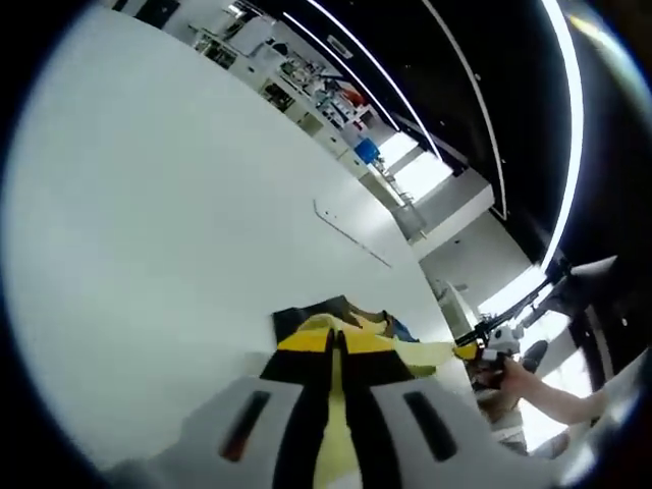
**Does the spot at pixel (330, 69) or the spot at pixel (290, 343) sit farther from the camera? Reply in plain English.**
Comparing how far the spot at pixel (330, 69) and the spot at pixel (290, 343) are from the camera, the farther is the spot at pixel (330, 69).

**is the white table near (152, 234) closer than 0.065 metres to the camera
(yes/no)**
no

**Is the spot at pixel (274, 372) set back farther from the camera than the spot at pixel (252, 410)? (yes/no)**
yes

**Along the viewing direction, how far away is the spot at pixel (432, 181)? Reply in plain English.**
The range from the camera to the spot at pixel (432, 181) is 5.20 metres.

**What's the range from the camera to the spot at pixel (321, 76)? Reply in plain English.**
The image puts the spot at pixel (321, 76) at a depth of 4.78 metres.

**What depth would a depth sensor at the camera report for the spot at pixel (429, 197)? Reply in plain English.**
From the lens, the spot at pixel (429, 197) is about 4.55 metres away.

